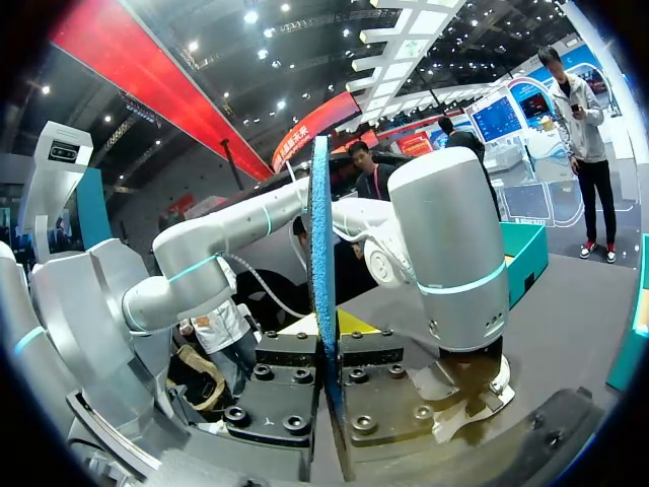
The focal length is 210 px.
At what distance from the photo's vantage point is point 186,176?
5.174 m

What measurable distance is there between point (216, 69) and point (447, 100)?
767.0cm

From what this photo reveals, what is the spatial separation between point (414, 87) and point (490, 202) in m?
8.096

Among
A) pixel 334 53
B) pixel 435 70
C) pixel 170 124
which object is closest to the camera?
pixel 170 124

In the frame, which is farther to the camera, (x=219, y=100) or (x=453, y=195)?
(x=219, y=100)

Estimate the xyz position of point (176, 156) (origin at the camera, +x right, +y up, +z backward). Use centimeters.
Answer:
(-451.8, 228.8, -492.4)

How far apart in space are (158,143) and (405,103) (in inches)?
308.79

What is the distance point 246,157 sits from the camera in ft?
19.088

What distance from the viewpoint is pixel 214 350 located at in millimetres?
1096

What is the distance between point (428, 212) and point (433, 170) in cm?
3.3

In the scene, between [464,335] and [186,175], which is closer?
[464,335]

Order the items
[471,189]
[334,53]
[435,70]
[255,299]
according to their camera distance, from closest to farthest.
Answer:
1. [471,189]
2. [255,299]
3. [334,53]
4. [435,70]

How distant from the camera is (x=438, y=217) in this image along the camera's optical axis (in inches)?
6.05

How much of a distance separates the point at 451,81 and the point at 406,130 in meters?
2.982

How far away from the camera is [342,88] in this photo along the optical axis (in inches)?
218.33

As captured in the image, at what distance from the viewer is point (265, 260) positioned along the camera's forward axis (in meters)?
2.625

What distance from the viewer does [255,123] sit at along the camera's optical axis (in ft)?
18.484

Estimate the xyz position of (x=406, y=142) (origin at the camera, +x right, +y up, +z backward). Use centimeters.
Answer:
(251.0, 297.5, -626.2)

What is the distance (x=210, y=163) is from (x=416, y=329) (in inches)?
256.92

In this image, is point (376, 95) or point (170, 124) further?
point (376, 95)

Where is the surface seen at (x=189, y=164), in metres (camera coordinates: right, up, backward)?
(-4.136, 2.036, -5.154)

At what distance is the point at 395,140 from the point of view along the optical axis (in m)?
6.341

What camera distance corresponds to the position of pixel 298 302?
2641 mm
